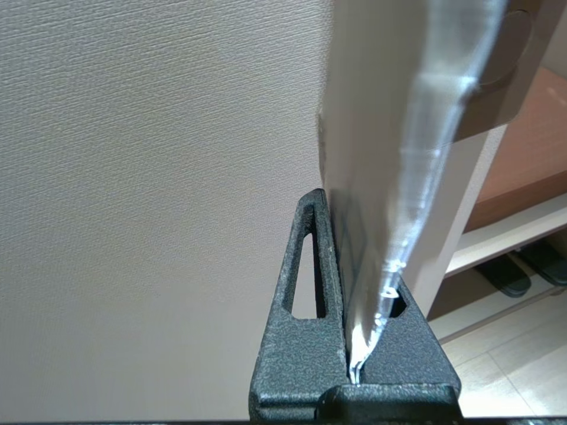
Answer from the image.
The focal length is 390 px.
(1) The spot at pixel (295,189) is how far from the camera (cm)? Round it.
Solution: 22 centimetres.
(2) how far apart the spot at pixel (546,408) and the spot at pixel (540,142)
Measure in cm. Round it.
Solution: 63 centimetres.
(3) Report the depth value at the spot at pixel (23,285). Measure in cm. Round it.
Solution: 19 centimetres.
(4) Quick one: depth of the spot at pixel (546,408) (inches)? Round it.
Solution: 34 inches.
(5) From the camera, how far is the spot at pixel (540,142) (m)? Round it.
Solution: 0.71 metres.
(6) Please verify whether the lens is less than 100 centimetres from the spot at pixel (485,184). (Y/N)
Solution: Y.
